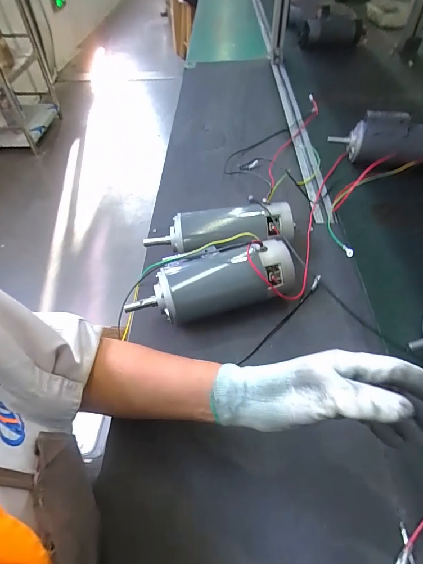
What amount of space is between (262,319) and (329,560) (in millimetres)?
263

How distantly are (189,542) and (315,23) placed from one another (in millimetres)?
1535

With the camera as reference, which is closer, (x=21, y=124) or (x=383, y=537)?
(x=383, y=537)

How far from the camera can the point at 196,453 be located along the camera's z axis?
1.164ft

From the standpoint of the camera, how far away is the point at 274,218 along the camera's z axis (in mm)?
495

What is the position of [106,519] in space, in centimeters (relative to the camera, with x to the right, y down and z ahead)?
(-10.1, 22.7, 31.2)

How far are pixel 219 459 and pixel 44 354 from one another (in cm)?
21.5

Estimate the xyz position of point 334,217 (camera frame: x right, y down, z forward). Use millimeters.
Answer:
(229, -119, 604)

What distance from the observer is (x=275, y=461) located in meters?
0.347

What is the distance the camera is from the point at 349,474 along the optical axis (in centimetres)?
33.4

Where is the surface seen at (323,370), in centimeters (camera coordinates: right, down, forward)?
(8.8, 7.0, 25.8)

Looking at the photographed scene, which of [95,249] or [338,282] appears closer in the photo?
[338,282]

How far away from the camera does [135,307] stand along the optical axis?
442 mm

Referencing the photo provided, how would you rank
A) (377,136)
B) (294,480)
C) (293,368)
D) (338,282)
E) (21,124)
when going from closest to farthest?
(293,368), (294,480), (338,282), (377,136), (21,124)

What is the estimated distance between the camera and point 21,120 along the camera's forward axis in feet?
7.222

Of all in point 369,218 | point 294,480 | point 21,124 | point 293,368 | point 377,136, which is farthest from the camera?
point 21,124

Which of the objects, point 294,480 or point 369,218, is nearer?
point 294,480

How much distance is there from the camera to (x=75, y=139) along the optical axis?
242.6 cm

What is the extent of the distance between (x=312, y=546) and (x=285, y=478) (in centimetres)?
5.7

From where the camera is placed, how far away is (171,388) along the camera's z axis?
305mm

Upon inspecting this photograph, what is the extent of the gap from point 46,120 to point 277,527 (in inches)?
108.87

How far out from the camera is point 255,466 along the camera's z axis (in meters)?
0.346

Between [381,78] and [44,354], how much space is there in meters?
1.353
